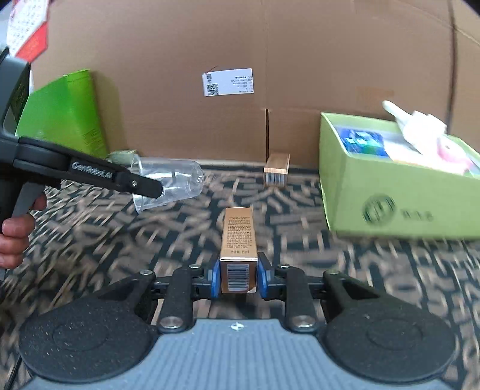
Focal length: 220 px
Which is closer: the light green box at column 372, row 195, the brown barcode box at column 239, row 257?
Depth-wise, of the light green box at column 372, row 195 and the brown barcode box at column 239, row 257, the nearer is the brown barcode box.
